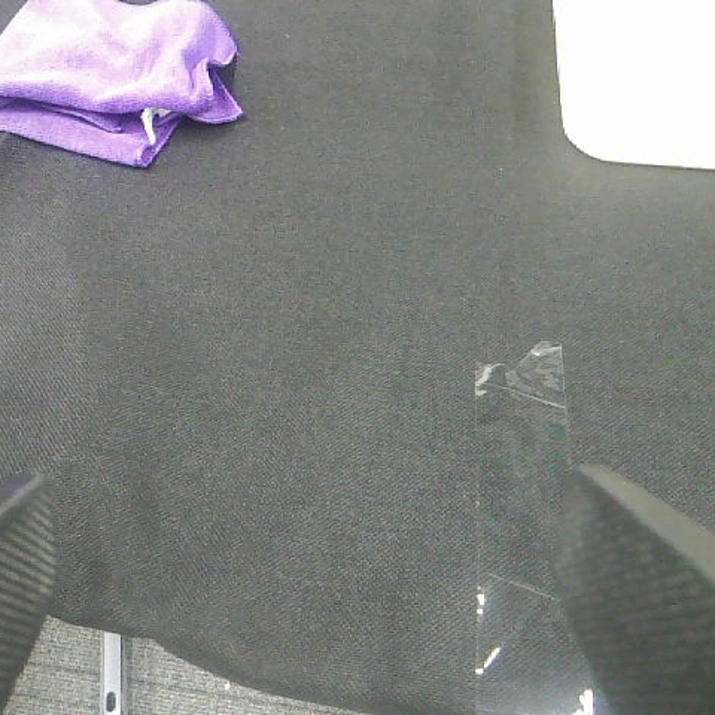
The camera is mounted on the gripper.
How far does the arm still need to advance before the fingertips are even with the towel at <99, 78>? Say it as you would aloud.
Answer: Thirty-eight centimetres
Horizontal alignment with the towel at <99, 78> requires moving which way, left or right?
Answer: Left
